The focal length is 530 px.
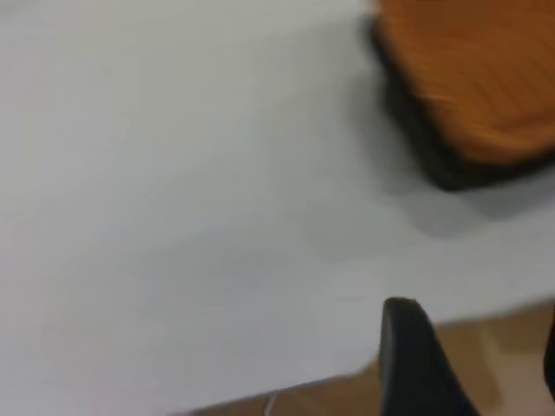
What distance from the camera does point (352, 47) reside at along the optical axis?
0.608m

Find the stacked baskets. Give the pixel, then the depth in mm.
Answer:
(468, 78), 518 mm

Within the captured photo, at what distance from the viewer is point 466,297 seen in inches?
18.92

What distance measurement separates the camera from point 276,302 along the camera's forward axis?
0.475 metres

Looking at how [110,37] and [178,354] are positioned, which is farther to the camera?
[110,37]

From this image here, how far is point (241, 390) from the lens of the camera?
0.442 m

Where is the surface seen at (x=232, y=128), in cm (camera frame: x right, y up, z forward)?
(-5.3, 9.0, 55.7)

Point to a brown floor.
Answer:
[485,364]

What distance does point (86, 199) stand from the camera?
0.517 meters

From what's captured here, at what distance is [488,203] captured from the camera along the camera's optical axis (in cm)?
52.3

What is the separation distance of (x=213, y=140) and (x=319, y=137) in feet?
0.361

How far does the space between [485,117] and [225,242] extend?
268 mm

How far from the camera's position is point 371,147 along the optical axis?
0.549 meters

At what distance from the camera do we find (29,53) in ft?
1.955

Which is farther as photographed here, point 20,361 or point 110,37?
point 110,37

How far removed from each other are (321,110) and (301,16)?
0.136 metres

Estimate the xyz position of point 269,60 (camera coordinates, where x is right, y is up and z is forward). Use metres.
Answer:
(-0.016, 0.174, 0.600)

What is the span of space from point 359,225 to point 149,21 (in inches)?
13.65
